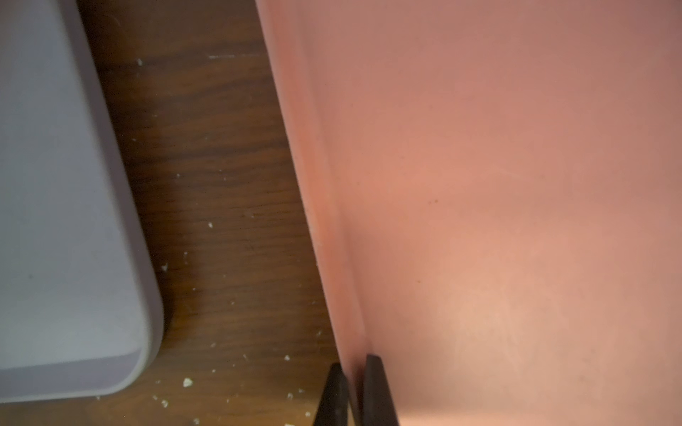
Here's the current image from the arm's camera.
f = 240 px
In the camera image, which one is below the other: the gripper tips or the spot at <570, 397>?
The spot at <570, 397>
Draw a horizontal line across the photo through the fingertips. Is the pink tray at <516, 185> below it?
No
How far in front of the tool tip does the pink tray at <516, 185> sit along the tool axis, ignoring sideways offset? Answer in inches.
About 0.6 in
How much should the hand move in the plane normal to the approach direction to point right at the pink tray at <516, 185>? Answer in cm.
Right by 6.1 cm, then up by 6.1 cm
